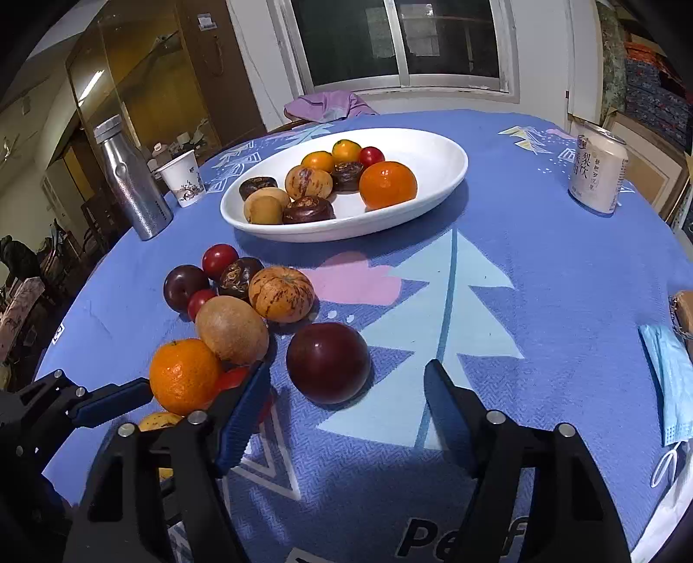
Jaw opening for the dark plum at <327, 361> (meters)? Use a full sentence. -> The real width of the dark plum at <327, 361> is roughly 0.039 m.
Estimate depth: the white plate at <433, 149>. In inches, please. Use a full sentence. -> In this image, the depth of the white plate at <433, 149> is roughly 10.3 in.
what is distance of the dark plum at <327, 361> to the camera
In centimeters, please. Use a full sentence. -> The distance between the lens and the dark plum at <327, 361> is 10.9 cm.
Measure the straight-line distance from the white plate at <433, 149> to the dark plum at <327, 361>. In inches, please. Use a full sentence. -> The dark plum at <327, 361> lies at a distance from the white plate at <433, 149> of about 10.6 in.
